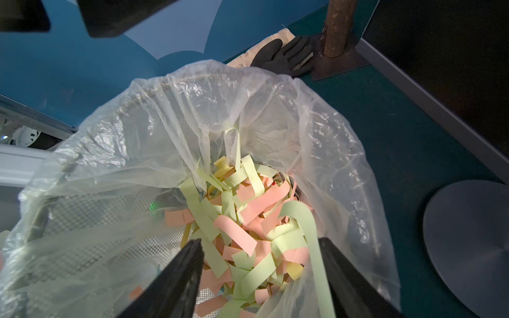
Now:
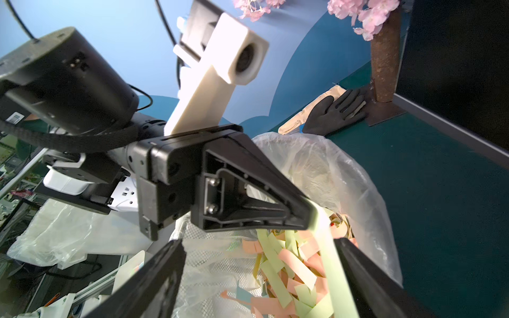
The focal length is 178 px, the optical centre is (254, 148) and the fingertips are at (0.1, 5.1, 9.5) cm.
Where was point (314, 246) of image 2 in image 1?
[254, 209]
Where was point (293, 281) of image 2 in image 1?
[230, 248]
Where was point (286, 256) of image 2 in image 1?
[222, 222]
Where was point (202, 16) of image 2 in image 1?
out of view
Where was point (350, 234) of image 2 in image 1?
[291, 194]
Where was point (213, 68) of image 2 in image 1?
out of view
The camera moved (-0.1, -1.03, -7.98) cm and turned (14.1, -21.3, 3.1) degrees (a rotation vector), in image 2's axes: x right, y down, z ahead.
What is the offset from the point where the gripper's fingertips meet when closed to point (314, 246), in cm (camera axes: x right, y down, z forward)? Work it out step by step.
Match in image 1: (254, 209)
Lens distortion: small, but non-square pixels can throw off triangulation
Depth by eye ≈ 29.7 cm
Right of the camera ≈ 9.9 cm
Down from the camera ≈ 15.2 cm
From the fingertips = (right, down, depth) - fingertips = (9.9, 15.2, 29.7) - (0.1, 5.1, 9.5) = (9.8, 10.1, 20.2) cm
Between the fingers? no
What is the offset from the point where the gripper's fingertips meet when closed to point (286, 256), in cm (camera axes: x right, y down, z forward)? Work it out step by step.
Match in image 1: (222, 222)
Lens distortion: small, but non-square pixels can throw off triangulation
Depth by eye ≈ 31.0 cm
Right of the camera ≈ 5.5 cm
Down from the camera ≈ 17.4 cm
From the fingertips = (right, down, depth) - fingertips = (5.5, 17.4, 31.0) - (0.1, 5.1, 9.5) = (5.4, 12.3, 21.5) cm
Between the fingers? no
